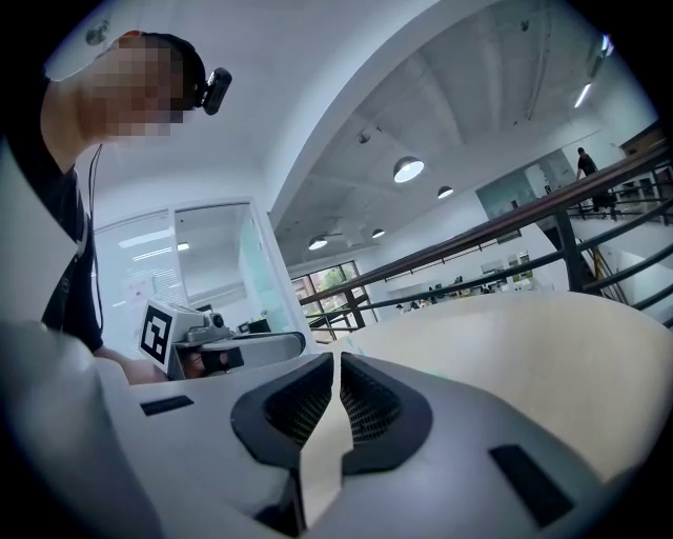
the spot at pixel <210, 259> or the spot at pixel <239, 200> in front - The spot at pixel <239, 200>.
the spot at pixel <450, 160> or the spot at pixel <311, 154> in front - The spot at pixel <311, 154>.
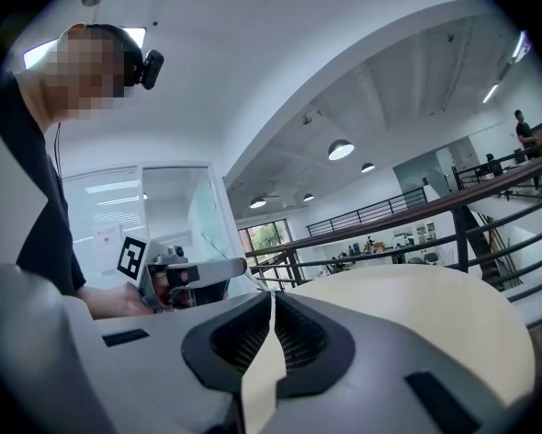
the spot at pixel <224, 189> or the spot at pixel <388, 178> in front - The spot at pixel <224, 189>.
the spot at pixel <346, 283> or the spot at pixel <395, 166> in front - The spot at pixel <346, 283>.
